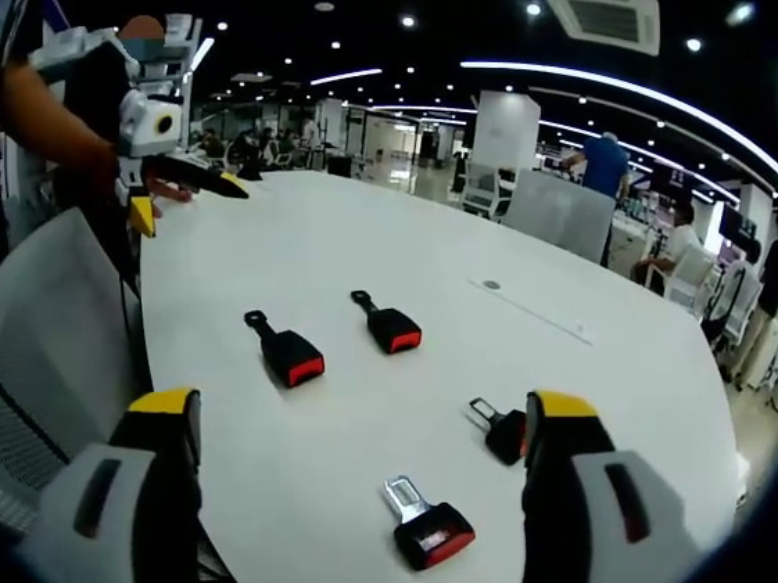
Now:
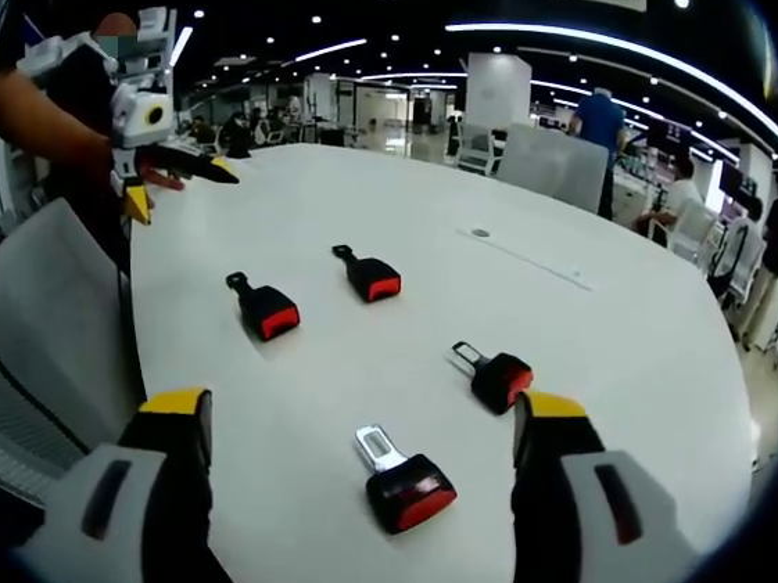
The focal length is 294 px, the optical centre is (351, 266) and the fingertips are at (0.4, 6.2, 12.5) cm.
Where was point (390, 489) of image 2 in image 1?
[417, 534]
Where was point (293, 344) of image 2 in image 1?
[317, 392]
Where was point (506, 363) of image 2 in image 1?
[519, 419]
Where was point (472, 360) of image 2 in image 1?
[487, 416]
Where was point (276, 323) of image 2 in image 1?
[302, 372]
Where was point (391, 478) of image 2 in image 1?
[418, 524]
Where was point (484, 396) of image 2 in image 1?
[498, 450]
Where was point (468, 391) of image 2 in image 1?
[483, 444]
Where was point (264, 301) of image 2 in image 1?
[290, 348]
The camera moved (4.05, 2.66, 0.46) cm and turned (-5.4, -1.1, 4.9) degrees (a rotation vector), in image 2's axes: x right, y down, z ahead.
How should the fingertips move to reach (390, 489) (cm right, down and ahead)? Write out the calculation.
Match in image 1: (417, 534)
Lens distortion: too large to triangulate
Depth ≈ 13.9 cm
Right of the camera ≈ 2.4 cm
Down from the camera ≈ 13.6 cm
From the fingertips = (right, down, depth) − fingertips = (2.4, 13.6, 13.9) − (0.4, 6.2, 12.5) = (2.0, 7.4, 1.4) cm
Between the fingers? no
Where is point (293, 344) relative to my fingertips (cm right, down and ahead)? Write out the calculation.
Match in image 1: (317, 392)
Lens distortion: small
With the camera's turn undone = (317, 392) rotated by (5.4, 1.1, -4.9) degrees = (333, 362)
Parallax in x = 333 − 293 = 40 px
Pixels from centre = 333 − 351 = -18 px
Depth = (focal length × move right − pixels from centre × move ahead) / parallax = (294 × 4.05 − (-18) × 0.46) / 40 = (1190.7 − (-8.28)) / 40 = 1198.98 / 40 = 30.0 cm
Right of the camera ≈ -6.2 cm
Down from the camera ≈ 8.3 cm
From the fingertips = (right, down, depth) − fingertips = (-6.2, 8.3, 30.0) − (0.4, 6.2, 12.5) = (-6.6, 2.1, 17.5) cm
Between the fingers? no
